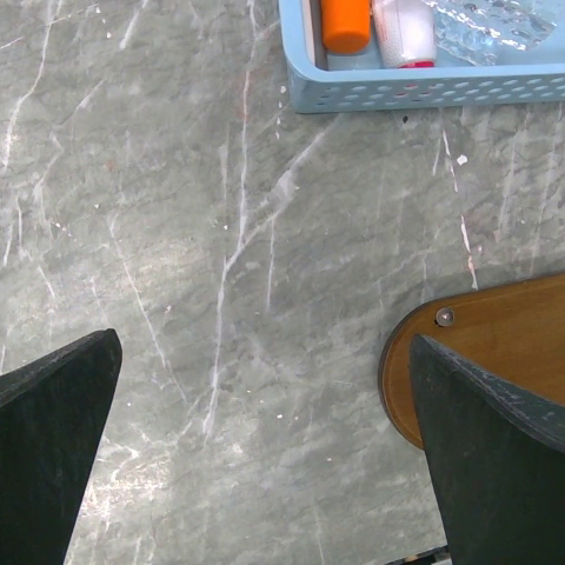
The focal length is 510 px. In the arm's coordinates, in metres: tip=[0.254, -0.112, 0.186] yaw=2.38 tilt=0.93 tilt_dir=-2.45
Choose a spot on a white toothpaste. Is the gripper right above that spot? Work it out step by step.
White toothpaste: pixel (396, 35)
Spot straight below the gripper: (231, 320)
Gap right in the image ≈ 0.094 m
Gap up in the image ≈ 0.171 m
Image right, in the arm's axes = (cos(yaw), sin(yaw)) = (cos(2.38), sin(2.38)) = (-0.724, 0.690)
Image up, in the arm's axes = (-sin(yaw), cos(yaw)) = (-0.690, -0.724)
Move = gap right · image right + gap up · image up = 0.094 · (-0.724, 0.690) + 0.171 · (-0.690, -0.724) = (-0.186, -0.059) m
New position = tip + move = (0.254, -0.112) + (-0.186, -0.059) = (0.068, -0.171) m
Length of the move = √((-0.186)² + (-0.059)²) = 0.195 m
Lined up (within 0.02 m)? 0.195 ≥ 0.02, so no
